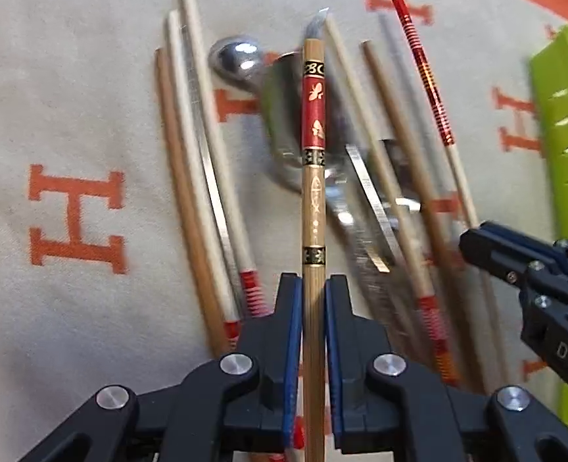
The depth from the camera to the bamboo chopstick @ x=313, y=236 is 12.1 cm.
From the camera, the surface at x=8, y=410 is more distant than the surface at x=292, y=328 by 4.2 cm.
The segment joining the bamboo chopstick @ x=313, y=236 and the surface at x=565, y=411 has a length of 23.8 cm.
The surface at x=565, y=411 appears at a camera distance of 20.8 cm.
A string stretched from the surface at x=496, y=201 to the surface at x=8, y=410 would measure 27.4 cm.
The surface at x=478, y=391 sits 19.4 cm from the camera.
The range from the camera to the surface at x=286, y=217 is 17.8 cm.
